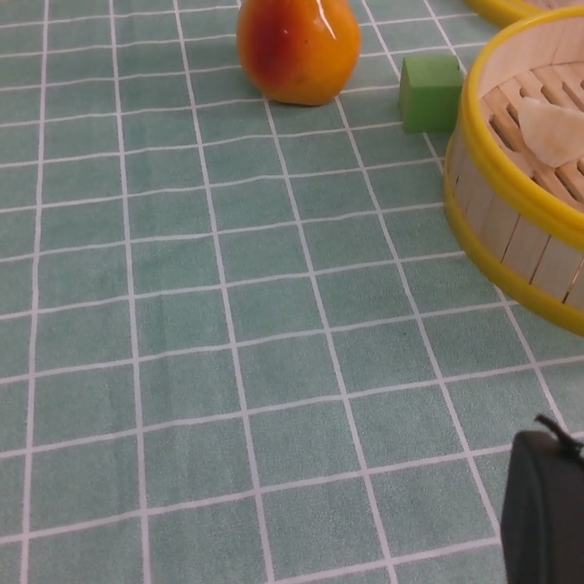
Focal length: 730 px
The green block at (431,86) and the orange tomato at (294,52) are 9 centimetres apart.
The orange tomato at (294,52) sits 45 centimetres from the camera.
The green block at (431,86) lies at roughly 45 centimetres from the camera.
